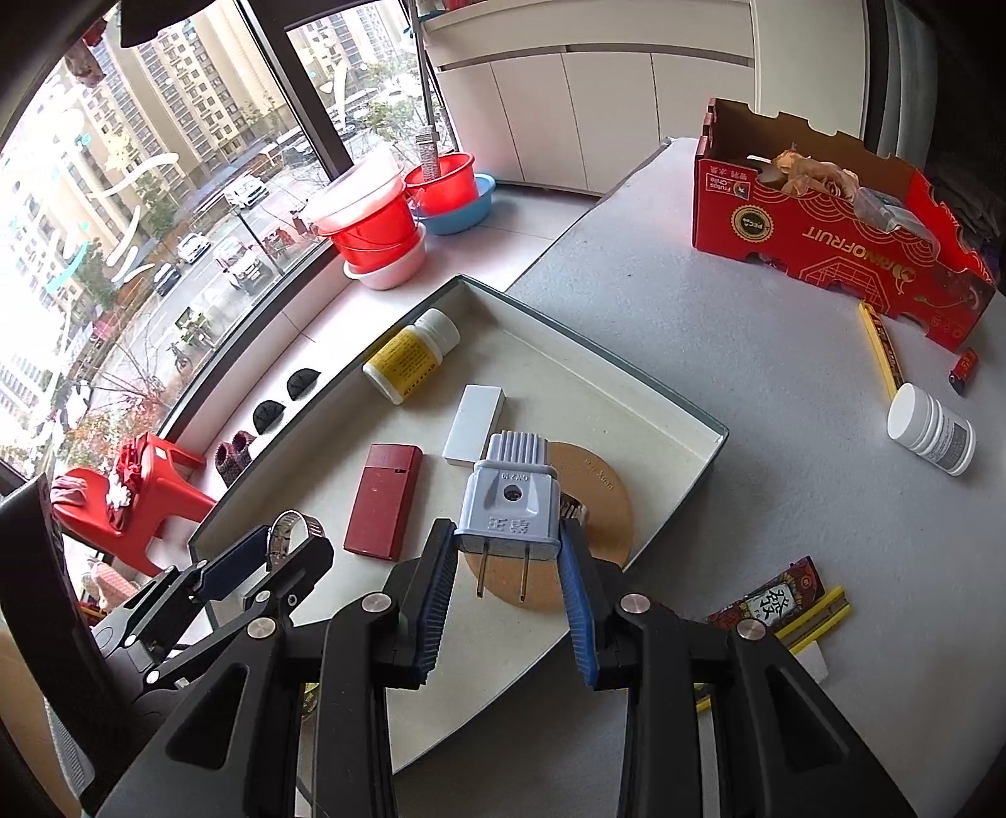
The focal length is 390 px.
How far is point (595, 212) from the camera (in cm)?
32.9
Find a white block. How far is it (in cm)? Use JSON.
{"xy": [480, 404], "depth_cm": 22.6}
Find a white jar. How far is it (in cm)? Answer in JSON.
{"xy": [417, 350], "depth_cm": 23.6}
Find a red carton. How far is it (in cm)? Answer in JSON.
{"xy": [812, 236], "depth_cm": 19.8}
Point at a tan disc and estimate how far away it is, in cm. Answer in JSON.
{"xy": [588, 478], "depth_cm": 18.4}
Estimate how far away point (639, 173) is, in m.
0.359
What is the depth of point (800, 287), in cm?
23.3
